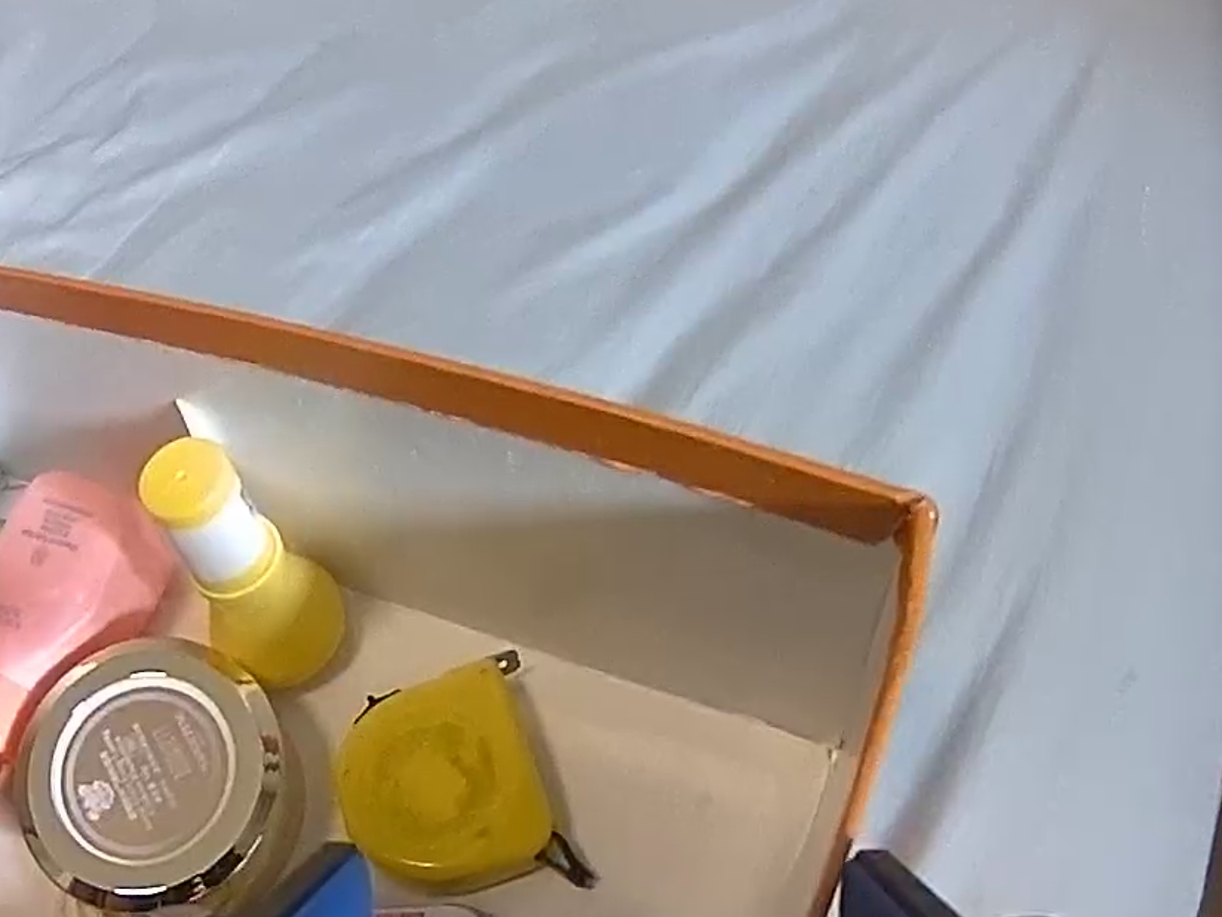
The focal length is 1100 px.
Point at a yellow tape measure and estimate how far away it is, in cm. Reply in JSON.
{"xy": [451, 778], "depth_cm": 26.7}
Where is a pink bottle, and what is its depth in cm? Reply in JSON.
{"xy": [58, 600], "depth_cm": 28.7}
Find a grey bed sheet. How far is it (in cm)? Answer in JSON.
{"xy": [481, 51], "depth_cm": 49.1}
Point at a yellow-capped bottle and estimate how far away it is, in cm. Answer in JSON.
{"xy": [251, 570], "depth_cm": 27.3}
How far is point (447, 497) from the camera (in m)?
0.263
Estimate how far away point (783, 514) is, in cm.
22.0
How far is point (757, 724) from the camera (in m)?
0.303
